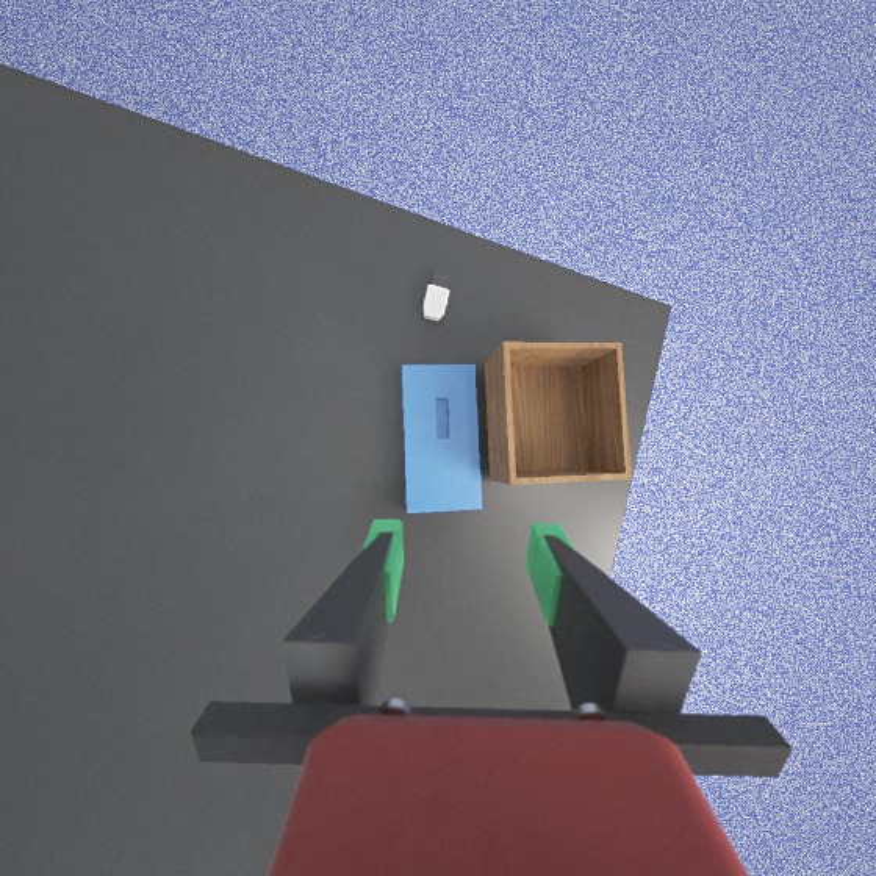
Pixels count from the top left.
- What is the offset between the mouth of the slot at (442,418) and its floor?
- 0.005 meters.
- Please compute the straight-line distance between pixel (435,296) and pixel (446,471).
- 0.127 meters.
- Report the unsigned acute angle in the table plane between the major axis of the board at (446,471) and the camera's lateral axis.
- 88 deg.
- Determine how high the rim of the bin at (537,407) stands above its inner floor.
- 0.042 meters.
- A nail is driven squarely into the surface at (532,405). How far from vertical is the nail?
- 0 deg.
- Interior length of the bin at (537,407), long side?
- 0.080 meters.
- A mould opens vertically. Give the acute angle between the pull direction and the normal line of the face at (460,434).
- 0 deg.
